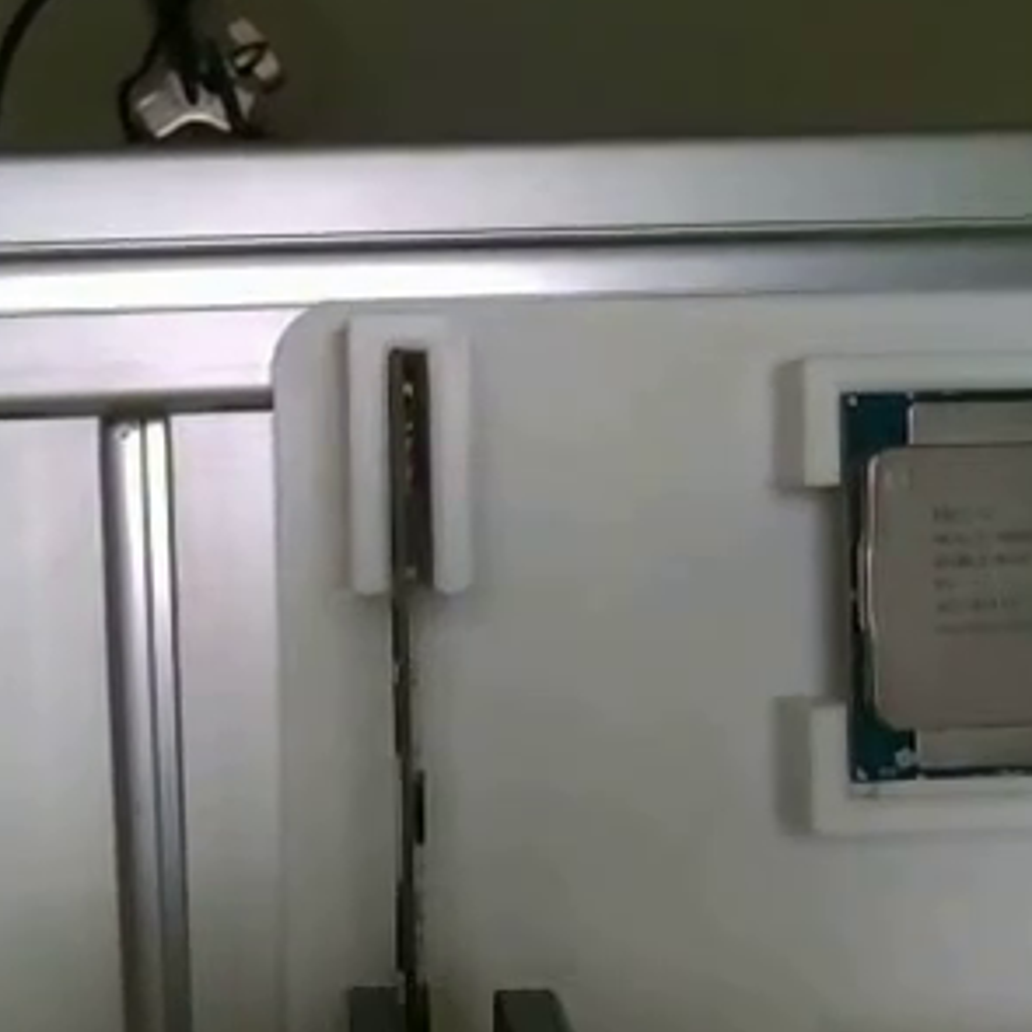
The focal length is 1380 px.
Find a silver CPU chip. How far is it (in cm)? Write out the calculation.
Location: (1019, 561)
Edges: (1016, 442), (1016, 757)
Size in the image = 757 - 442 = 315 px
Actual size ≈ 4.2 cm
Depth = focal length · actual size / size in the image = 1380 · 4.2 / 315 = 18.4 cm
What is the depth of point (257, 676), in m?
0.198
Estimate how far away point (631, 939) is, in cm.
19.3
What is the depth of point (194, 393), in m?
0.198
